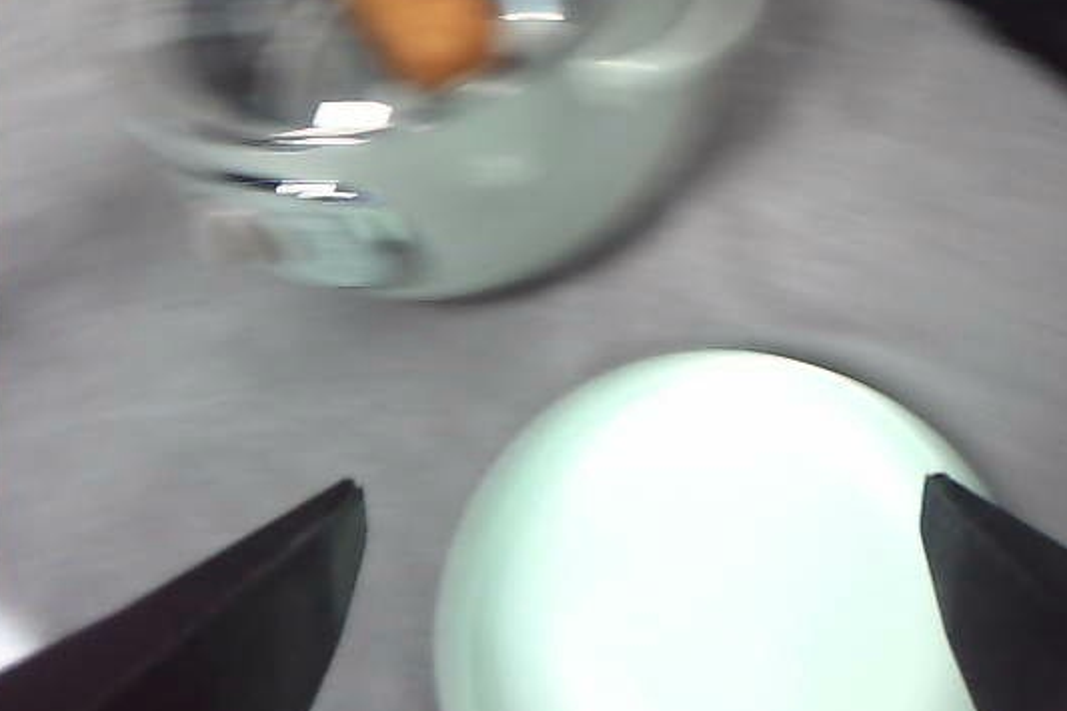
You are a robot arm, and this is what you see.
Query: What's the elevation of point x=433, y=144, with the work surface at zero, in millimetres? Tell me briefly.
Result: Point x=433, y=144 is 121 mm above the work surface.
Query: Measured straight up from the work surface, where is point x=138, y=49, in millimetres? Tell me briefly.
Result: Point x=138, y=49 is 125 mm above the work surface.
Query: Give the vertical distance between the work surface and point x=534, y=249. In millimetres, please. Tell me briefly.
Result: Point x=534, y=249 is 41 mm above the work surface.
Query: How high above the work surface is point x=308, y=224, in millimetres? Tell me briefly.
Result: Measured up from the work surface, point x=308, y=224 is at 97 mm.
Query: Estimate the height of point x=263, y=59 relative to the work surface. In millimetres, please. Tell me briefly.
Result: Point x=263, y=59 is 64 mm above the work surface.
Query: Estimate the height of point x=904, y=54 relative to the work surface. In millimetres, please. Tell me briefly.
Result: Relative to the work surface, the height of point x=904, y=54 is 0 mm.
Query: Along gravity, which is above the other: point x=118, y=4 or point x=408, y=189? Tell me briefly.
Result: The one that's higher is point x=118, y=4.
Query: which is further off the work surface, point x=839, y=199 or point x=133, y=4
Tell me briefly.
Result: The one that's higher is point x=133, y=4.
